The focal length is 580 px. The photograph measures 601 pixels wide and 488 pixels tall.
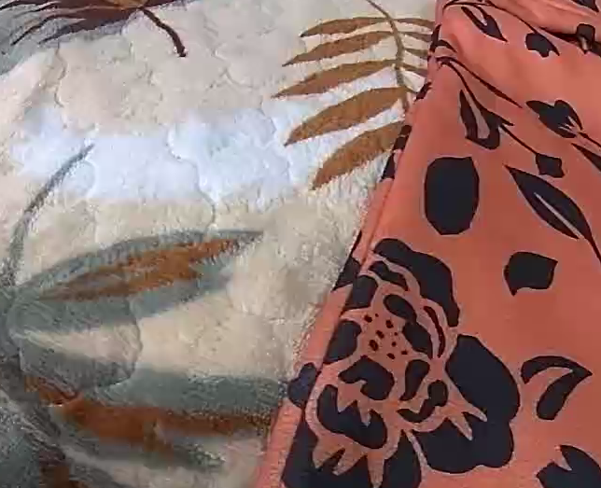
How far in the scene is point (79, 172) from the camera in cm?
16.9

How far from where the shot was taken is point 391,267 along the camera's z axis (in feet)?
0.466

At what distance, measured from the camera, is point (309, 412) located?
0.119m

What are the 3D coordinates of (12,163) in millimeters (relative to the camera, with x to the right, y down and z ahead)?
(-94, -30, 171)

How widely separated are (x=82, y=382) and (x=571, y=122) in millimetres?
196

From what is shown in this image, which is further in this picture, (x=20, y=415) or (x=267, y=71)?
(x=267, y=71)

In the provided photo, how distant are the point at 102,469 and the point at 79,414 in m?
0.015

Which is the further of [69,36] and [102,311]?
[69,36]

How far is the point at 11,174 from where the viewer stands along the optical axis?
0.551 feet

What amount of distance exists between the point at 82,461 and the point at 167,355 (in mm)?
33

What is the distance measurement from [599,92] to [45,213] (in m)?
0.208

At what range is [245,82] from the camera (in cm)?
20.2

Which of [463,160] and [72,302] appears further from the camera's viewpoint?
[463,160]

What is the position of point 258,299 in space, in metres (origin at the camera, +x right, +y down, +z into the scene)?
(-0.011, 0.014, 0.144)

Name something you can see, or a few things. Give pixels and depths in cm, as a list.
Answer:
- leaf-patterned blanket (8, 168): 16.9 cm

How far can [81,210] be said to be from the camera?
0.160 metres

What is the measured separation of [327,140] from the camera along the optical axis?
184 mm

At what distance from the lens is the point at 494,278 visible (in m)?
0.148
